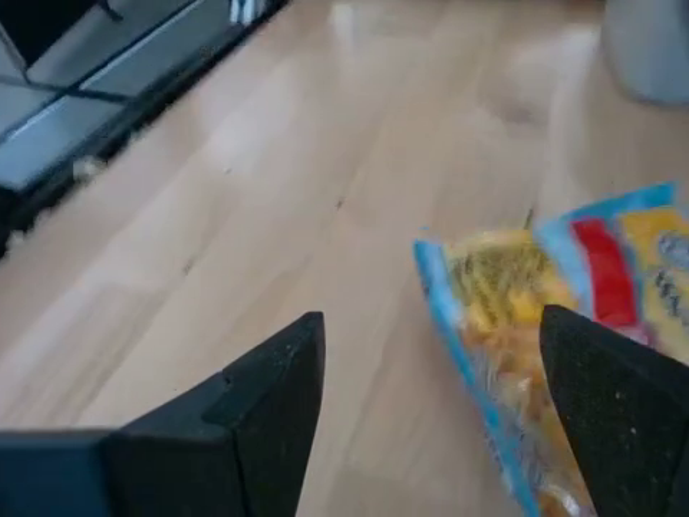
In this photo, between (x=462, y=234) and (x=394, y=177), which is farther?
(x=394, y=177)

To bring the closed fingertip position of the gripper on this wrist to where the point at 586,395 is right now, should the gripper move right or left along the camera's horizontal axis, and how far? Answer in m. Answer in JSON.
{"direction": "right", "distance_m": 0.024}

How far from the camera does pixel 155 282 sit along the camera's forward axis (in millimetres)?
207

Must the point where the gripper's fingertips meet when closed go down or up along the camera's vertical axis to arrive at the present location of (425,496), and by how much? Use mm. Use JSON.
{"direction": "down", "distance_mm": 52}

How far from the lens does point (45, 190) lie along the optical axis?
0.25 m

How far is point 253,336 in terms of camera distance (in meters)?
0.18

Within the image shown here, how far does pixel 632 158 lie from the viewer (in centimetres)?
23.1

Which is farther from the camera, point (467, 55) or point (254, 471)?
point (467, 55)

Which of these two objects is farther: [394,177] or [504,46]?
[504,46]

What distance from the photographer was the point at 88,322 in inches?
7.68

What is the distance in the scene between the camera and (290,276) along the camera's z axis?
201 millimetres

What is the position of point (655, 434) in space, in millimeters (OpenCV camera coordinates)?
(44, 25, 63)

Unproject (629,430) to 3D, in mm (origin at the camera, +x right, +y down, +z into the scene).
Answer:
(44, 27, 68)

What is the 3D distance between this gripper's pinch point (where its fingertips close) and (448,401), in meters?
0.06

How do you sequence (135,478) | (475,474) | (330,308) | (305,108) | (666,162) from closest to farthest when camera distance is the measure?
(135,478) → (475,474) → (330,308) → (666,162) → (305,108)

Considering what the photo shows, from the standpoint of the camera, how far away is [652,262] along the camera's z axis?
0.16 meters

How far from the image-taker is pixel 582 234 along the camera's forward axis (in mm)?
165

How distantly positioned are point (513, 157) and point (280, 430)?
0.21 meters

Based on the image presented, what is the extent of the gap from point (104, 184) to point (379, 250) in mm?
157

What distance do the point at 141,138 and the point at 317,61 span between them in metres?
0.13

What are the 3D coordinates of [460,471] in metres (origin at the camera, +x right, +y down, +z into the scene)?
(0.036, 0.065, 0.140)

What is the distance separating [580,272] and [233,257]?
14.2cm

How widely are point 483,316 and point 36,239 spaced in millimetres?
211

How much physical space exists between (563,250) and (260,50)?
28.3 centimetres

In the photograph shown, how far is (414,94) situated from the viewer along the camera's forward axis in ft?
0.96

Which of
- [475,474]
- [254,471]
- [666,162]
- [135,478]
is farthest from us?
[666,162]

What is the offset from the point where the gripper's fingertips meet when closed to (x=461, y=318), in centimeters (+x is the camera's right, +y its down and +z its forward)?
(1.9, 0.1, 4.1)
